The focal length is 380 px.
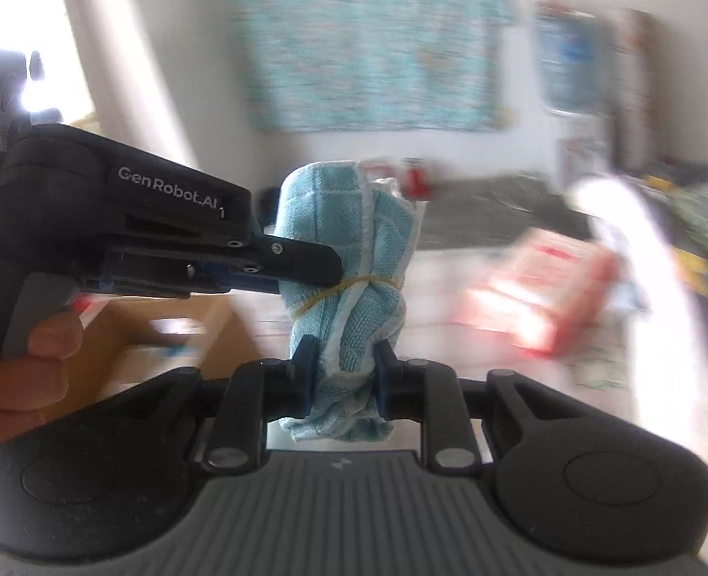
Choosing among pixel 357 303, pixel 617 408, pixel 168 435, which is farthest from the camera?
pixel 617 408

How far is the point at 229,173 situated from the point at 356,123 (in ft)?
2.192

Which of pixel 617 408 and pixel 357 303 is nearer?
pixel 357 303

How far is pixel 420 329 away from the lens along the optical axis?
45.4 cm

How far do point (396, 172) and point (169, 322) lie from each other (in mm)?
1482

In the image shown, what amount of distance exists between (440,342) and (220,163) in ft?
5.339

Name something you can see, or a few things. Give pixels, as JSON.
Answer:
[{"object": "yellow rubber band", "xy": [365, 278]}]

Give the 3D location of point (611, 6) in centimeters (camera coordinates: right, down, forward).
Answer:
(101.2, -104.3, 93.0)

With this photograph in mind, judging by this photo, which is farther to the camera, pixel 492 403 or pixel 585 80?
pixel 585 80

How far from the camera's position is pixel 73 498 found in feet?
0.136

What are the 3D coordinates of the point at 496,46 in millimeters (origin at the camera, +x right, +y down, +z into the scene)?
(596, -969, 1280)

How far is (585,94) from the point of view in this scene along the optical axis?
1.134 meters

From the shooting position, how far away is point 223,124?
1705 mm

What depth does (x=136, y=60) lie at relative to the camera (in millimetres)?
1286

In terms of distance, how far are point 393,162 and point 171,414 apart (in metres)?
1.823

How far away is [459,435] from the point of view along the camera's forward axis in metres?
0.066

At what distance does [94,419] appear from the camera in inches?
2.42

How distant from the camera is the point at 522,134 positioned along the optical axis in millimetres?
1500
